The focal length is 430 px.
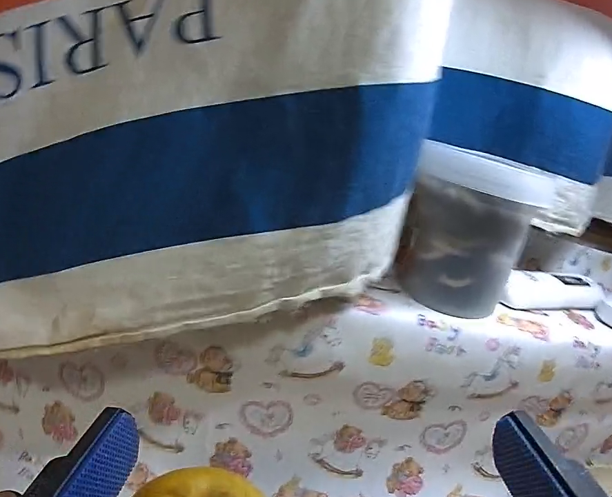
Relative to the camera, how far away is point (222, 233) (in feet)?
0.662

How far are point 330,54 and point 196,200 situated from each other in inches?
3.73

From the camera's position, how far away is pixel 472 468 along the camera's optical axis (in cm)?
29.1

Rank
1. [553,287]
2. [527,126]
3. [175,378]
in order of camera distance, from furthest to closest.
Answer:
[553,287], [527,126], [175,378]

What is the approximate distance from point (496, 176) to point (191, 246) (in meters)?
0.177

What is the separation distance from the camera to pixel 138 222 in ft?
0.641

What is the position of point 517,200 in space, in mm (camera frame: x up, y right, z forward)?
(31, 129, 235)

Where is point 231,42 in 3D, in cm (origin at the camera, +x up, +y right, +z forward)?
(9.9, -3.5, 18.4)

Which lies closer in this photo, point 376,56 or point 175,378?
point 376,56

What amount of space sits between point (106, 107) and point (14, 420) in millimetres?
243

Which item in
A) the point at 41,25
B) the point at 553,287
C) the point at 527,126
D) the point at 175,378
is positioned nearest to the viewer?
the point at 41,25

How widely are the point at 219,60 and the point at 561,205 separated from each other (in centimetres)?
27.5

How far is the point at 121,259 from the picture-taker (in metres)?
0.197

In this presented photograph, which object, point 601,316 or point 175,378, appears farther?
point 601,316

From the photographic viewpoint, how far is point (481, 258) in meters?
0.263

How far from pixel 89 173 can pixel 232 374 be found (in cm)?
15.3

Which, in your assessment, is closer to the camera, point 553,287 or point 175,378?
point 175,378

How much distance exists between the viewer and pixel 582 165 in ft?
0.928

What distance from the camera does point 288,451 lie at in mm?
279

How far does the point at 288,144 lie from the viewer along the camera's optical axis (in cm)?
19.7

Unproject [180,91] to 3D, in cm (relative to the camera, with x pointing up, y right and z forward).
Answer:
(7.6, -6.0, 18.7)

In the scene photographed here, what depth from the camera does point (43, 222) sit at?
0.614 feet

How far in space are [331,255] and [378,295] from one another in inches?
3.12
